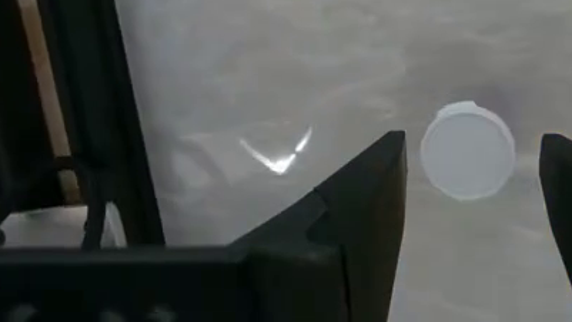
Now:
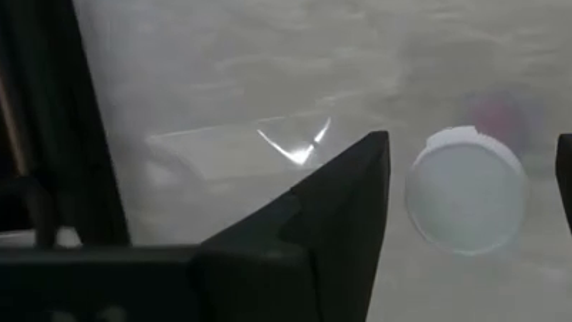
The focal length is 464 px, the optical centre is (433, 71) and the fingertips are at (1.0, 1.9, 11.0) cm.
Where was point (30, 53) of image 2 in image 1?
[77, 49]
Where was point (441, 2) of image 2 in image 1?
[439, 8]
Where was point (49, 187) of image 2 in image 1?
[89, 168]
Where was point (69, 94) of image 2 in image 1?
[110, 87]
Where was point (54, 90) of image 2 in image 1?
[98, 82]
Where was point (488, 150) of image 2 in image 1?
[485, 118]
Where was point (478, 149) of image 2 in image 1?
[477, 117]
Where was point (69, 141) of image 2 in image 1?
[109, 128]
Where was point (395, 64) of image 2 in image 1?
[400, 61]
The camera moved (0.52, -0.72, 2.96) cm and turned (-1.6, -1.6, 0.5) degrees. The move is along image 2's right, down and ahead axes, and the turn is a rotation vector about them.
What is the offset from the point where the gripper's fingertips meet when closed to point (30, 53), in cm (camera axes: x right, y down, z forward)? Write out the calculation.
In image 1: (77, 49)
Lens distortion: small
Corrected for the turn = (77, 49) rotated by (1.6, 1.6, -0.5) degrees = (96, 40)
Parallax in x = 96 - 30 = 66 px
Pixels from centre = 96 - 433 = -337 px
Depth = (focal length * move right - pixels from centre * move ahead) / parallax = (464 * 0.52 - (-337) * 2.96) / 66 = (241.28 - (-997.52)) / 66 = 1238.8 / 66 = 18.8 cm
Right of the camera ≈ -16.6 cm
Down from the camera ≈ -0.7 cm
From the fingertips = (right, down, depth) - fingertips = (-16.6, -0.7, 18.8) - (1.0, 1.9, 11.0) = (-17.6, -2.6, 7.8) cm
Would the fingertips close on that exact spot? no
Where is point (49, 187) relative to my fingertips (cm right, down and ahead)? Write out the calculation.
In image 1: (89, 168)
Lens distortion: small
Corrected for the turn = (89, 168) rotated by (1.6, 1.6, -0.5) degrees = (111, 156)
Parallax in x = 111 - 49 = 62 px
Pixels from centre = 111 - 433 = -322 px
Depth = (focal length * move right - pixels from centre * move ahead) / parallax = (464 * 0.52 - (-322) * 2.96) / 62 = (241.28 - (-953.12)) / 62 = 1194.4 / 62 = 19.3 cm
Right of the camera ≈ -16.3 cm
Down from the camera ≈ 4.9 cm
From the fingertips = (right, down, depth) - fingertips = (-16.3, 4.9, 19.3) - (1.0, 1.9, 11.0) = (-17.3, 3.0, 8.3) cm
Would the fingertips close on that exact spot? no
